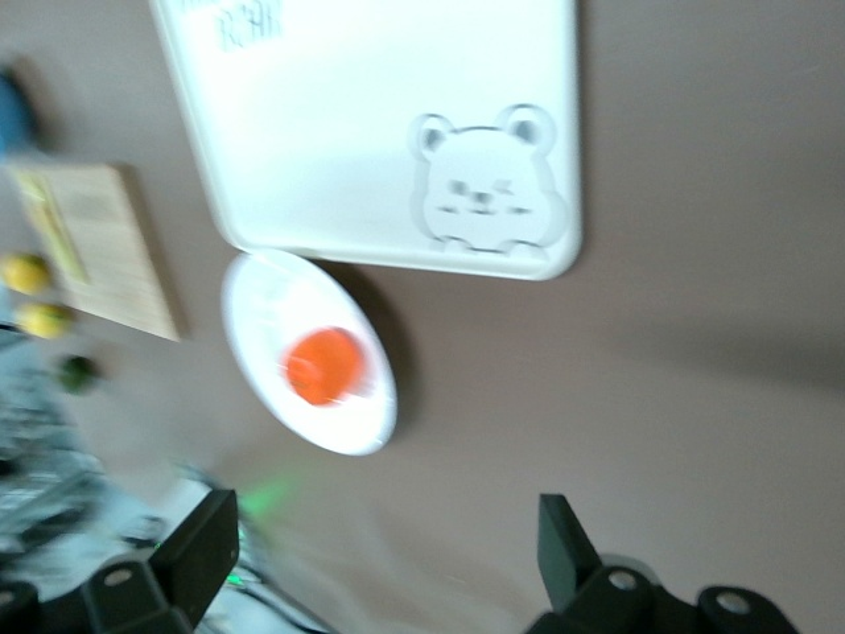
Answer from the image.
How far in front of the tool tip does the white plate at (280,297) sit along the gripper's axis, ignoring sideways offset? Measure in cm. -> 36.1
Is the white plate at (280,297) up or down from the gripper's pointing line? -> up
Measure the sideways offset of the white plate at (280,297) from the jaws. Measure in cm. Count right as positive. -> -13.3
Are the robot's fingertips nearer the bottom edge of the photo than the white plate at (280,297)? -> yes
